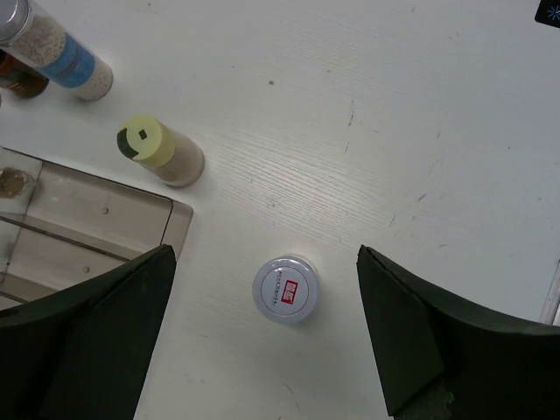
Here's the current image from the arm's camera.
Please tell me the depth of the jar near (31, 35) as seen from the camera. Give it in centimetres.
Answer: approx. 33.6 cm
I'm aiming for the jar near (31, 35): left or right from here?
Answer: left
